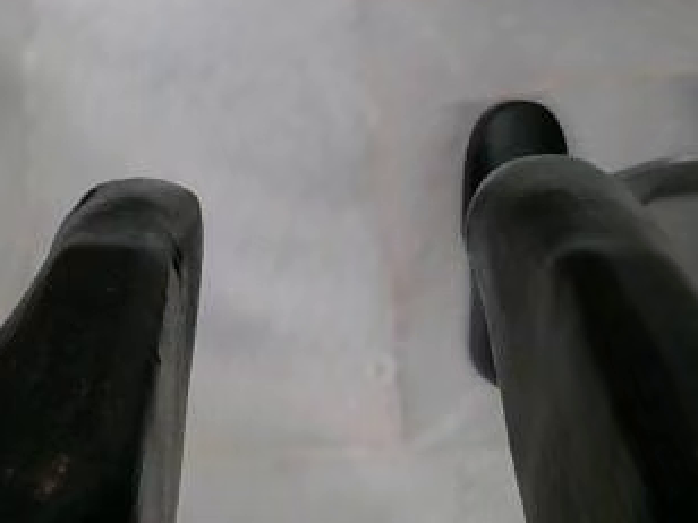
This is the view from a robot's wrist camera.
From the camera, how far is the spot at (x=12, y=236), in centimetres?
71.3 centimetres
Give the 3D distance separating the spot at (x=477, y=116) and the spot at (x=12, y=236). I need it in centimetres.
36.9 centimetres
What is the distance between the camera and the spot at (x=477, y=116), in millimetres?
653 millimetres
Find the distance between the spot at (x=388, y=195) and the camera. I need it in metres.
0.684 metres
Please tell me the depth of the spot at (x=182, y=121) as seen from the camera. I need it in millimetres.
687 millimetres
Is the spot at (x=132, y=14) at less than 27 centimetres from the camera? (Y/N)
N
